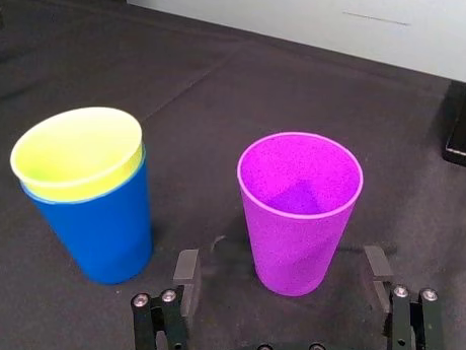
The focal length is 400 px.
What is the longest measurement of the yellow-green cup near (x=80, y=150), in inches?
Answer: Roughly 3.9 inches at its longest.
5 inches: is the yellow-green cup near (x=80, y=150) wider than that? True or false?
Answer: false
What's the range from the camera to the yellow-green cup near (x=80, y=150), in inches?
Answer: It's 9.2 inches away.
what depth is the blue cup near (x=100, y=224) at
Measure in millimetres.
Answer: I'd estimate 200 millimetres.
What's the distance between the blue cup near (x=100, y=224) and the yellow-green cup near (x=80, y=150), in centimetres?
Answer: Around 5.5 centimetres.
